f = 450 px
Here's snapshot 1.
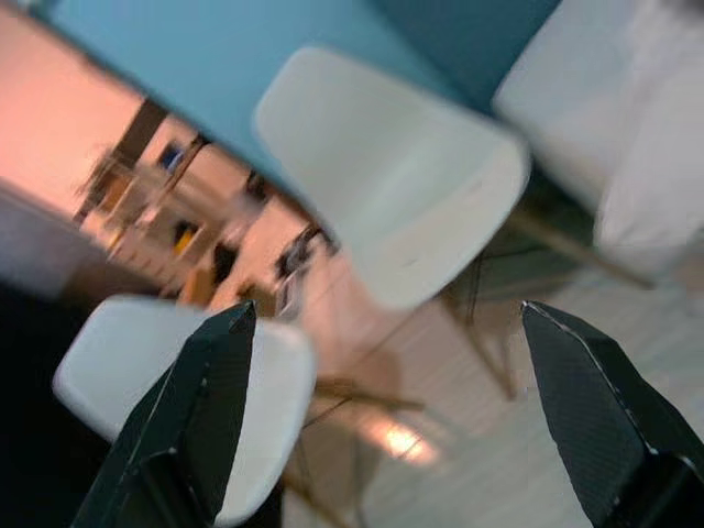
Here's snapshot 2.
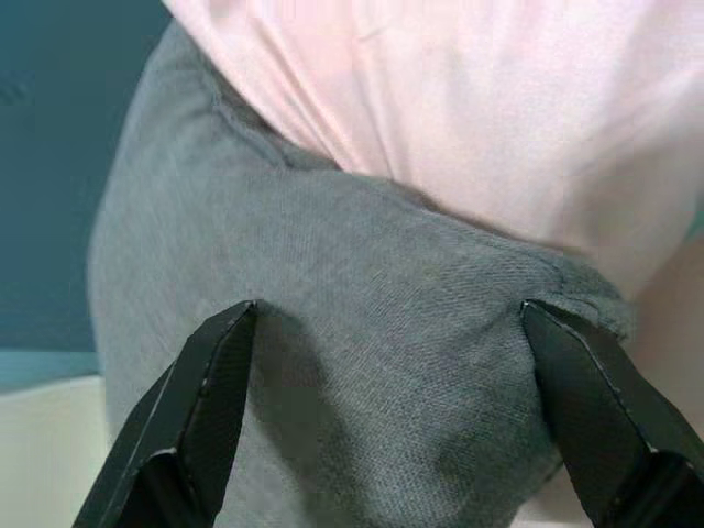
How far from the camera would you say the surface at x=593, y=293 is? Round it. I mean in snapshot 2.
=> 4 in
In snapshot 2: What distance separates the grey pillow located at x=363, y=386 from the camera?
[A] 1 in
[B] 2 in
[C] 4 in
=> C
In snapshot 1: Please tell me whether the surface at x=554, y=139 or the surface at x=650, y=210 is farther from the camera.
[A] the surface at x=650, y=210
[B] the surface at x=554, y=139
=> B
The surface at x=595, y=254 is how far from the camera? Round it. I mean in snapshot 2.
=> 5 in
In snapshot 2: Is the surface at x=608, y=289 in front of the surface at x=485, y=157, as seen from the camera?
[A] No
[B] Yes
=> B
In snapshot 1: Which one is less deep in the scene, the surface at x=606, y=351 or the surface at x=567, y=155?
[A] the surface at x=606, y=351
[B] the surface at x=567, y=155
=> A
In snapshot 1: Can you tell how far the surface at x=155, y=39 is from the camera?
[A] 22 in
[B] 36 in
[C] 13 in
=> B
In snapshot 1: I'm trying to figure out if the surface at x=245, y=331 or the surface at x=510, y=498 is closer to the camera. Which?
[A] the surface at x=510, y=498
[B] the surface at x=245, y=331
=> B
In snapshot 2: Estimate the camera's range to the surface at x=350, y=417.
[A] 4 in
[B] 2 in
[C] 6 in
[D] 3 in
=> A
